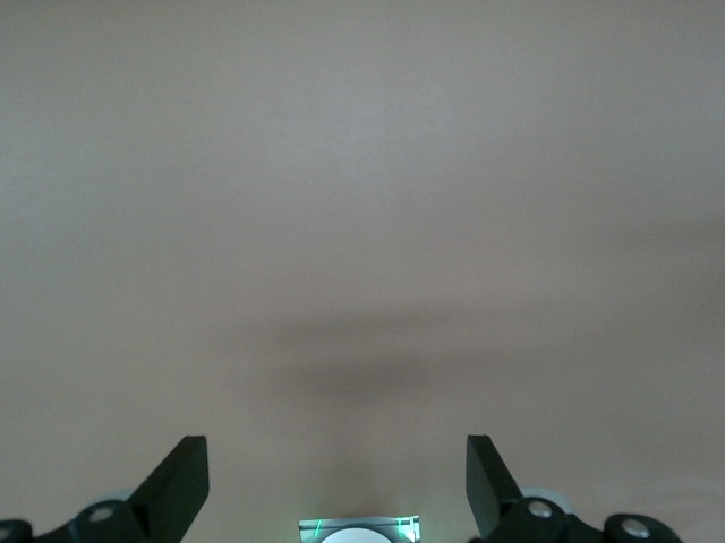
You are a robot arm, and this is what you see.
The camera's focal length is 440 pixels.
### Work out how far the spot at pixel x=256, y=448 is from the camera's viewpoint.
26.8 in

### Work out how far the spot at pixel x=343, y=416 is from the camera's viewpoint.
26.3 in

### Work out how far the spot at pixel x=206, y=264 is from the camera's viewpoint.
24.8 in

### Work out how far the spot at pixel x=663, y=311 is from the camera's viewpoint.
24.5 in

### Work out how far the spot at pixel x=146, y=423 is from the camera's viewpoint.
26.7 in

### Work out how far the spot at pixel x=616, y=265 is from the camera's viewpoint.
24.1 in

